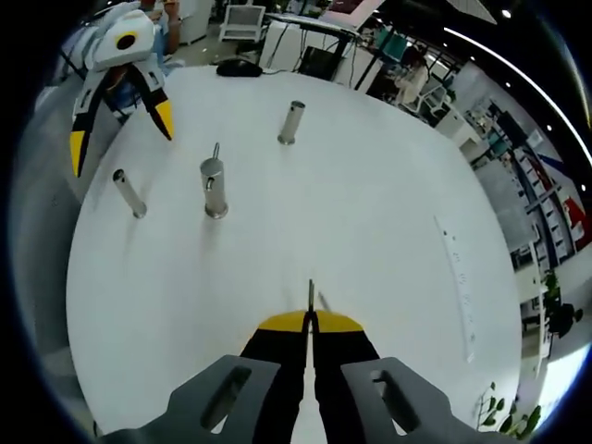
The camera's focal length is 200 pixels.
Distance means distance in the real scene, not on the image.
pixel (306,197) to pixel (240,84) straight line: 0.311 metres
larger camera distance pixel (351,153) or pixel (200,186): Pixel (351,153)
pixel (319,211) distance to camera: 0.229 metres
